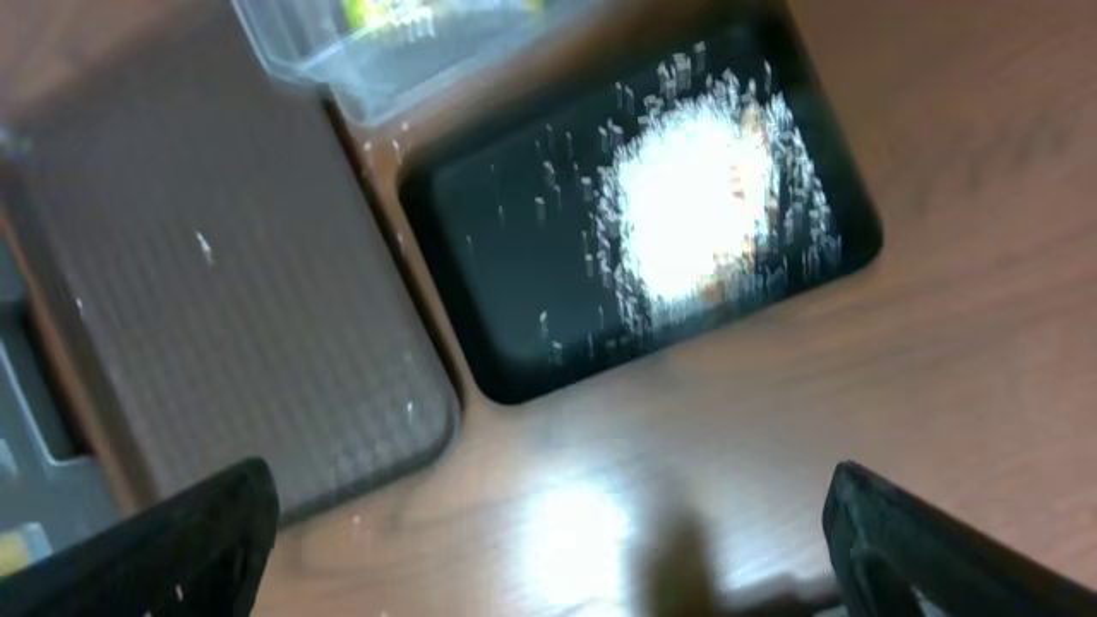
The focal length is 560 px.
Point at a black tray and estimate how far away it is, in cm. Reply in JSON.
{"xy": [532, 300], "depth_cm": 40.3}
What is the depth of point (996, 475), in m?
0.36
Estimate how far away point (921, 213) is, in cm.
35.6
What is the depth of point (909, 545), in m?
0.07
